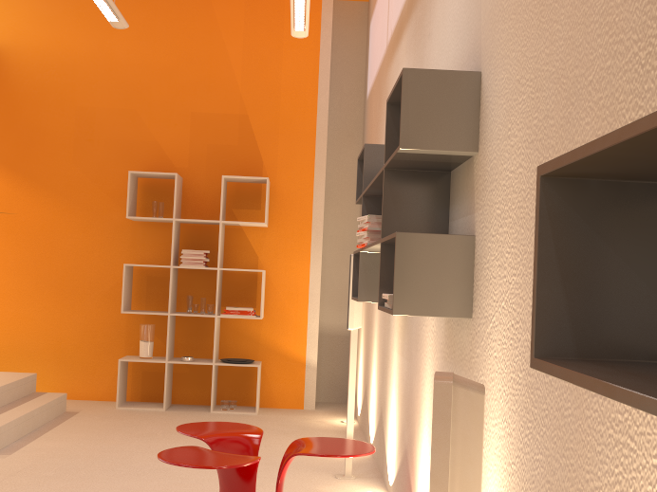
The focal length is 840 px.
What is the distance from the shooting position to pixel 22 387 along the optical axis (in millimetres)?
6391

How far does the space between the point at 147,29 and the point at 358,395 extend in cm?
373

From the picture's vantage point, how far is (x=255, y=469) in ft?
11.2

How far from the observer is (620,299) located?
1092 millimetres

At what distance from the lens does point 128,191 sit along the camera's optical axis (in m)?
7.06

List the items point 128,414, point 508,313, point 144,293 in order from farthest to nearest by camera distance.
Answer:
point 144,293, point 128,414, point 508,313

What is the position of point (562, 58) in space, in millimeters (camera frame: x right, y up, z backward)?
(513, 412, -1855)

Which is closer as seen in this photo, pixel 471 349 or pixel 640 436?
pixel 640 436

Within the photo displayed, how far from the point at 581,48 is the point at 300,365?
19.6 ft

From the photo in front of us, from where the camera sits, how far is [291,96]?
297 inches

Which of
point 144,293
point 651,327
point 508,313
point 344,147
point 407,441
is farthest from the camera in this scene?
point 344,147

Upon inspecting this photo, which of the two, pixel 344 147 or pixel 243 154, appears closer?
pixel 243 154

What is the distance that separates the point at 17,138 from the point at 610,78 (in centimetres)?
676

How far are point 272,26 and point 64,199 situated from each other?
2425 mm

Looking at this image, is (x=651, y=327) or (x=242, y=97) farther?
(x=242, y=97)

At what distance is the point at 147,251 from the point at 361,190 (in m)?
3.32

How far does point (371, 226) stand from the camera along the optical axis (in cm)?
382

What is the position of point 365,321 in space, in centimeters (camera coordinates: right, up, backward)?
(29, -60, -670)

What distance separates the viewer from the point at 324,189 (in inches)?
296

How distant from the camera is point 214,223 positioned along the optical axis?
7228mm

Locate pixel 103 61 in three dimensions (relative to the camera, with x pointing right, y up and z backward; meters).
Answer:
(-2.01, 1.65, -7.49)

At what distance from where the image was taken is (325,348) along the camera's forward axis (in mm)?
7972

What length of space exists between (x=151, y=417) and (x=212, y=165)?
2.27 m
